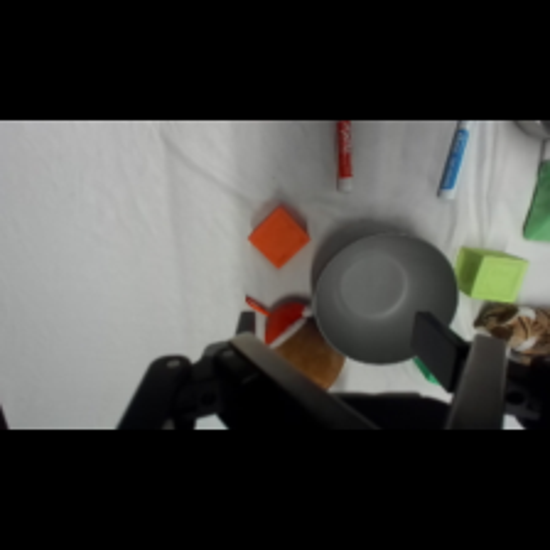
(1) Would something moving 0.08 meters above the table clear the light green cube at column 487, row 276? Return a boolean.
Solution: true
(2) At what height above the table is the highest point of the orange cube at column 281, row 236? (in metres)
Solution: The top of the orange cube at column 281, row 236 is 0.05 meters above the table.
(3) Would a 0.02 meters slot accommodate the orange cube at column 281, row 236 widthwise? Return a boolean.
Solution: false
